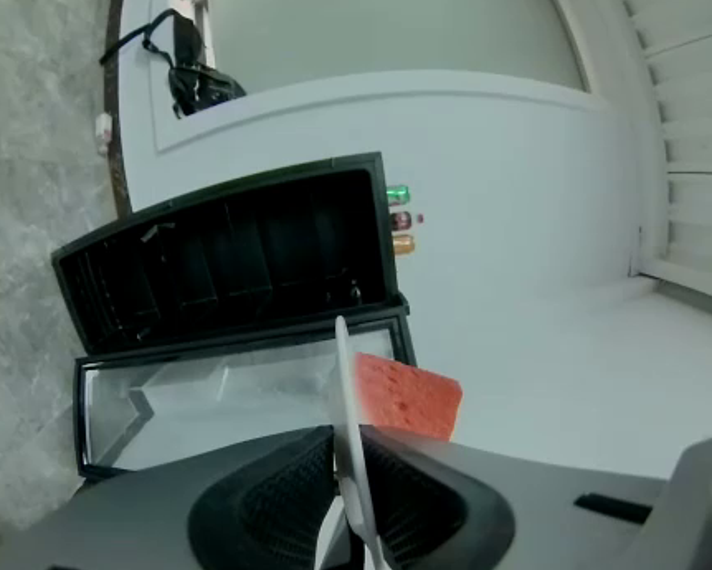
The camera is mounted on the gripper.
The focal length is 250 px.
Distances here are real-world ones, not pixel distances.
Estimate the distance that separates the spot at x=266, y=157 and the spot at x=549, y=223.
119.2cm
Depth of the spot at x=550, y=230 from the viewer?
94.3cm
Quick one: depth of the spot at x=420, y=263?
89.7cm
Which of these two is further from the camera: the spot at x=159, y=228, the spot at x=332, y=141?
the spot at x=332, y=141
